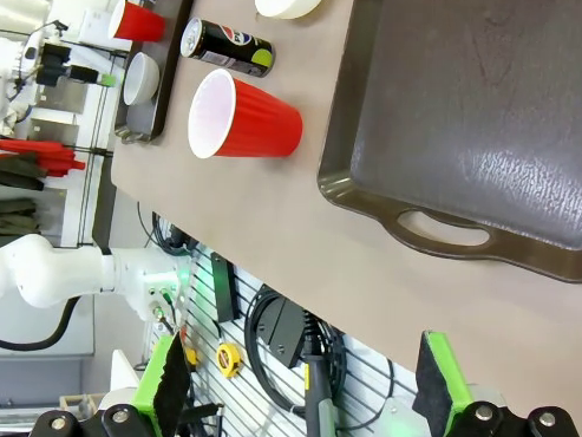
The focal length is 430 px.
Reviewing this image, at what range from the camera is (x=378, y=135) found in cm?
40.5

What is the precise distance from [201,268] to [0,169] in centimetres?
345.5

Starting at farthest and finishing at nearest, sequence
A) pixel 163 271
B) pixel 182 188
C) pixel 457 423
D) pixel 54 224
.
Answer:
pixel 54 224 > pixel 163 271 > pixel 182 188 > pixel 457 423

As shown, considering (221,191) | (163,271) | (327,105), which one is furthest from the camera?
(163,271)

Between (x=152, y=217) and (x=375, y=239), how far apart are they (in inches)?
32.10

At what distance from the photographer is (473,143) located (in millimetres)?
325

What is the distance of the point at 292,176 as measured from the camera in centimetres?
50.5

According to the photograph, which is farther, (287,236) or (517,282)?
(287,236)

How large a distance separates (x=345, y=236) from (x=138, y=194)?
0.61 m

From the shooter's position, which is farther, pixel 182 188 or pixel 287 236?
pixel 182 188

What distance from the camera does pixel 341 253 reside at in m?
0.44

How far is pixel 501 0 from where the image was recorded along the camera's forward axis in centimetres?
30.1

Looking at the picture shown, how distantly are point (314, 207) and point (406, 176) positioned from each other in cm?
12.6

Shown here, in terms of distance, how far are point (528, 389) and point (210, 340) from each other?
74.6 cm

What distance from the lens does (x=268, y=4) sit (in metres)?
0.48

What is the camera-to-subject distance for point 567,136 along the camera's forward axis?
263 mm

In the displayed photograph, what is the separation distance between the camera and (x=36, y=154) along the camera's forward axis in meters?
3.47

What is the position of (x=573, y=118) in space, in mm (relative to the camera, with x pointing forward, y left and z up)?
(259, -205, 73)

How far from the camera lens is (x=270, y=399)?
73.3 cm

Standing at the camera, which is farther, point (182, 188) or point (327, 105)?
point (182, 188)

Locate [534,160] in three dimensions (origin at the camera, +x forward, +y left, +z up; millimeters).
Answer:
(284, -182, 44)

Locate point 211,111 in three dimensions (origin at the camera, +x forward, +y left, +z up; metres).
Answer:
(0.479, 0.091, 0.123)

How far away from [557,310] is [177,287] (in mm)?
874
